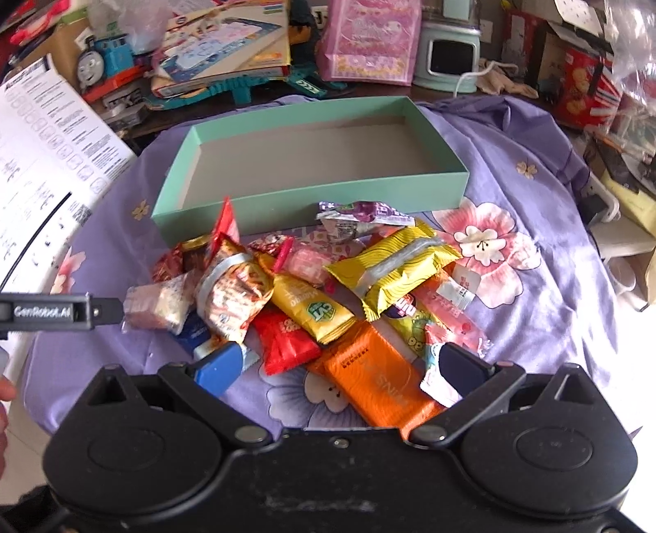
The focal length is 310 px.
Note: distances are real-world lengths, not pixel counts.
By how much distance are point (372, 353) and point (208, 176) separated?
0.371 metres

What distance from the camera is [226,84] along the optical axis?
1.767 ft

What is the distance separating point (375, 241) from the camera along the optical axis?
310 mm

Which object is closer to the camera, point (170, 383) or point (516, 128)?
point (170, 383)

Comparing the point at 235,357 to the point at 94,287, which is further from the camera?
the point at 94,287

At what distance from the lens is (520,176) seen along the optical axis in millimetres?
405

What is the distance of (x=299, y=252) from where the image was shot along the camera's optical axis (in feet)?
1.032

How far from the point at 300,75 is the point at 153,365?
0.611m

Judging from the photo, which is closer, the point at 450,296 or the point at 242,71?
the point at 450,296

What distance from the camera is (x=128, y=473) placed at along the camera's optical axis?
0.036m

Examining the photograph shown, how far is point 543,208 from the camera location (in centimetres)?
36.5

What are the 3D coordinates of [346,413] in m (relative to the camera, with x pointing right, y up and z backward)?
(0.006, -0.116, -0.230)

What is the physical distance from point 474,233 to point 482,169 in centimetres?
14.0

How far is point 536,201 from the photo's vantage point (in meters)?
0.374

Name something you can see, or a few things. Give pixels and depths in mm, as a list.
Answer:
- yellow packet [393,267]: 264 mm
- orange packet [373,381]: 228 mm
- pink bag [369,41]: 484 mm
- empty mint-green box [311,204]: 315 mm
- red packet [284,342]: 246 mm

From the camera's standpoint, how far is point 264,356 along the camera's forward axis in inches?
9.88

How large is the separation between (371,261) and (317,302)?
2.41 inches

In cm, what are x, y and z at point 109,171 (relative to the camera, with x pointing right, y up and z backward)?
(-55.0, 23.9, -54.7)
